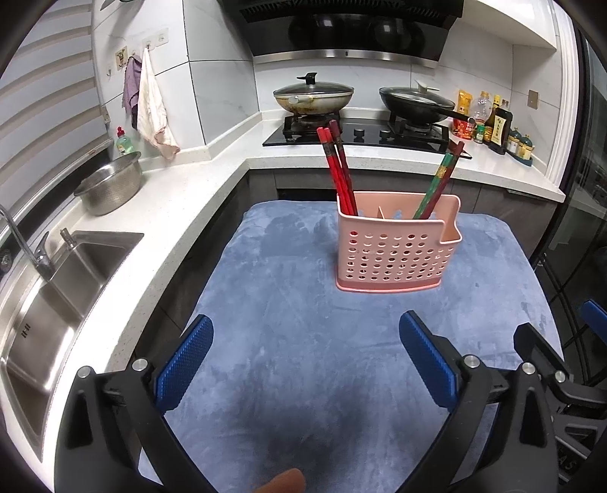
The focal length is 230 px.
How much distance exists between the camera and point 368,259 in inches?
12.28

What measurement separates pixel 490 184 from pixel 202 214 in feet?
2.91

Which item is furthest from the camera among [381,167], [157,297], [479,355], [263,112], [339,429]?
[263,112]

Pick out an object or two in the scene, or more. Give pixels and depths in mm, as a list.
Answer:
- green-patterned shaft (437, 178): 271 mm
- pink caddy (394, 250): 293 mm
- blue mat (303, 360): 287 mm

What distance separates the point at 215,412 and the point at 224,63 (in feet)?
3.39

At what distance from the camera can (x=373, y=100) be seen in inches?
38.21

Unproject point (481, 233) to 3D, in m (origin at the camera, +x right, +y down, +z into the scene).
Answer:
(0.417, -0.029, 0.432)

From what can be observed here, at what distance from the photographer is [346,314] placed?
33.5cm

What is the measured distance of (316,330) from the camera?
320mm

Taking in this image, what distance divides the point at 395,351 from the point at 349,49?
113.8 cm

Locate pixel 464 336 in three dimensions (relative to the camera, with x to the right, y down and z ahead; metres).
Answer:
(0.245, 0.139, 0.276)

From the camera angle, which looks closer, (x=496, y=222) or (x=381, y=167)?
(x=496, y=222)

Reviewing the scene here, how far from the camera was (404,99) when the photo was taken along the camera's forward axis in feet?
2.17

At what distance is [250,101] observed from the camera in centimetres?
96.8

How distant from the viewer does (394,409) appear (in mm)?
223

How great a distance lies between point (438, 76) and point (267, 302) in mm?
1277

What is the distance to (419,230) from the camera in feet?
0.87

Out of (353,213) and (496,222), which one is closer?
(353,213)
